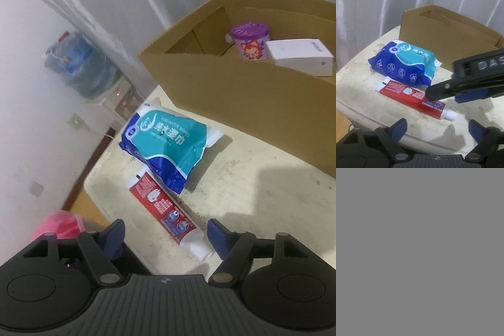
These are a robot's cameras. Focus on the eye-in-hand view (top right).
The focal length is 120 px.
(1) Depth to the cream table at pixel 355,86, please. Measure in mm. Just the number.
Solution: 194
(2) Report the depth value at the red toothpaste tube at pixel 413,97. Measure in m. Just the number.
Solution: 0.209
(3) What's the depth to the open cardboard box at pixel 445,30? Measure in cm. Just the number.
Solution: 24.1
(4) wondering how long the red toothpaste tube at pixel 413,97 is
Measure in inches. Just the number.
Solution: 6.0
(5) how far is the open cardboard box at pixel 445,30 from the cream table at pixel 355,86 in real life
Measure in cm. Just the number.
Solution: 21.7
